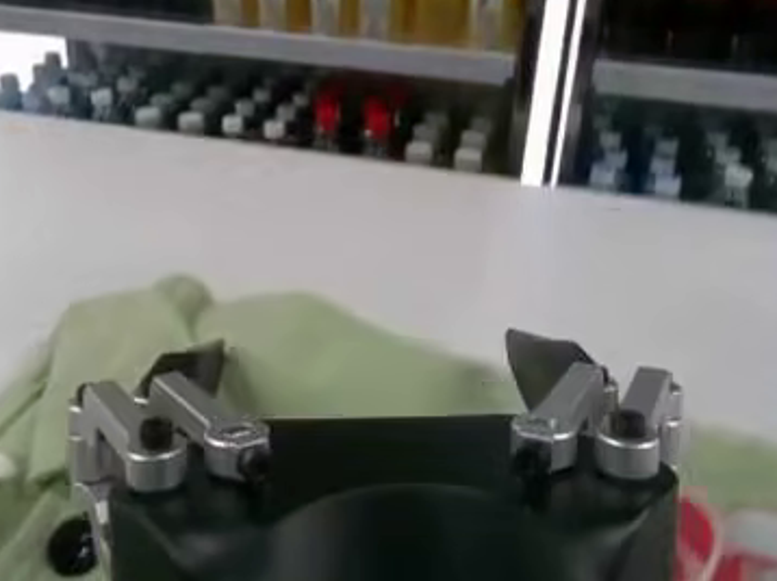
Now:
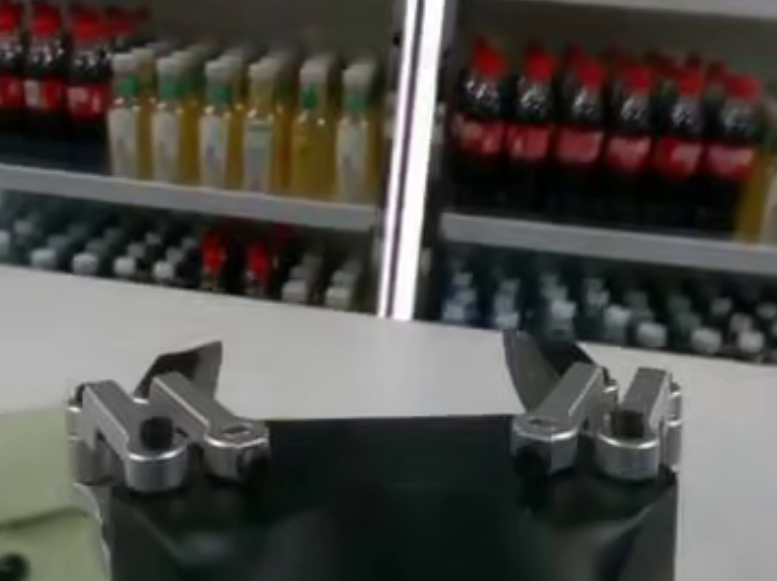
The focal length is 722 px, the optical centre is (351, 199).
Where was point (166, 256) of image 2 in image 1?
[275, 114]
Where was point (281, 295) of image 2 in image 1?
[403, 156]
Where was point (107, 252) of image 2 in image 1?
[213, 110]
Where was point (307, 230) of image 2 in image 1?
[433, 83]
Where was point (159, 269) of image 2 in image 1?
[269, 128]
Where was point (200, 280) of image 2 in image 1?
[314, 138]
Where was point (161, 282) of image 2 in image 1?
[272, 141]
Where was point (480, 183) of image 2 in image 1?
[644, 24]
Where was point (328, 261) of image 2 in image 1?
[455, 118]
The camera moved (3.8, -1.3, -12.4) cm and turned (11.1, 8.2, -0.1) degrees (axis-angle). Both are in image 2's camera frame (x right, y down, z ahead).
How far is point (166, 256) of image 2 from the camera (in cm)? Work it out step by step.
Same point in image 1: (275, 114)
Lens distortion: small
Without the rotation = (275, 114) rotated by (-11.1, -8.2, 0.1) degrees = (168, 254)
Shift in x = 168 - 166 = 2 px, too small to triangulate
Depth by eye ≈ 124.9 cm
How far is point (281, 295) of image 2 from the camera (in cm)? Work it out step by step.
Same point in image 1: (403, 156)
Lens distortion: small
Without the rotation = (403, 156) rotated by (-11.1, -8.2, 0.1) degrees = (299, 297)
Shift in x = 299 - 281 = 18 px
Pixels from centre = 299 - 351 = -52 px
Depth = (focal length · move right - pixels from centre · move ahead) / shift = (722 · 3.8 - (-52) · (-12.4)) / 18 = (2743.6 - 644.8) / 18 = 2098.8 / 18 = 116.6 cm
